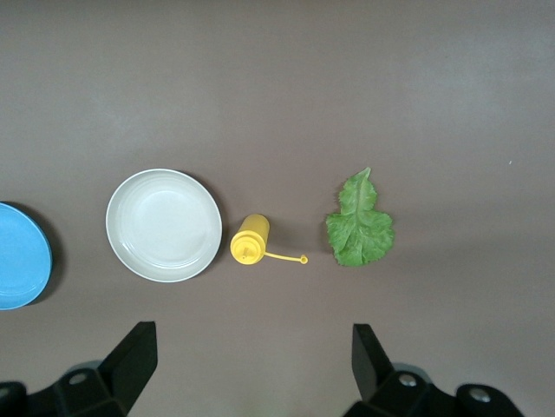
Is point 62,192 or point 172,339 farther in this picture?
point 172,339

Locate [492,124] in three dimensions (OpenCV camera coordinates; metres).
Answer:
(0.357, -0.143, 0.557)

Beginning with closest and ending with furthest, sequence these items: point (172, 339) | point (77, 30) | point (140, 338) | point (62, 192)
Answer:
point (140, 338), point (77, 30), point (62, 192), point (172, 339)

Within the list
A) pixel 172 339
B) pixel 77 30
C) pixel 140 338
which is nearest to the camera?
pixel 140 338

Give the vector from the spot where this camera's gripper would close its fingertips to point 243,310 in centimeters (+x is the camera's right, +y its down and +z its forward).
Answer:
(-5.7, 12.6, 45.7)

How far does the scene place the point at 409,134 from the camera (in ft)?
1.842

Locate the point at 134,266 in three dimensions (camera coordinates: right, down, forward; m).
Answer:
(-0.254, 0.099, 0.586)

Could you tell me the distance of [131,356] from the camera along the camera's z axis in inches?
4.87

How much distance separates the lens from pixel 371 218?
1.853 feet

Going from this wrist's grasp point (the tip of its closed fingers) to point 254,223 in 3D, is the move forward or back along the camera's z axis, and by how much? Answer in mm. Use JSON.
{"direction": "forward", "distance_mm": 340}

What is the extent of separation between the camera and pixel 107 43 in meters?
0.541

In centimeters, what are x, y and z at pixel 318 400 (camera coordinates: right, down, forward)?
(7.6, 37.3, 65.2)

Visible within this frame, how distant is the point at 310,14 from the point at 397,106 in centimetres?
20.4

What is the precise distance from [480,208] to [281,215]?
349mm

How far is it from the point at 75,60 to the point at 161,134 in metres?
0.181

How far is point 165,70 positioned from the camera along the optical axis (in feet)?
1.797

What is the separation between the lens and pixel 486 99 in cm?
55.0

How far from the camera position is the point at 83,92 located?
555 millimetres

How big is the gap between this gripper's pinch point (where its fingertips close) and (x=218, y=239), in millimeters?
420

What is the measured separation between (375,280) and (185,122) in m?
0.434

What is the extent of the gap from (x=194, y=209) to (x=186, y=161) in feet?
0.277

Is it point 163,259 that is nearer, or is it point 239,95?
point 239,95

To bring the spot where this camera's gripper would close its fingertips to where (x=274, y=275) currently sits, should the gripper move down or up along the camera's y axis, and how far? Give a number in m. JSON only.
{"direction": "down", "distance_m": 0.059}

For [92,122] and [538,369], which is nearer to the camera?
[92,122]

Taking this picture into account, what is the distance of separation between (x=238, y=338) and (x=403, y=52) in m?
0.576

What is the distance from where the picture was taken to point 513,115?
55.4 cm

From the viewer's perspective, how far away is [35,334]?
635 millimetres
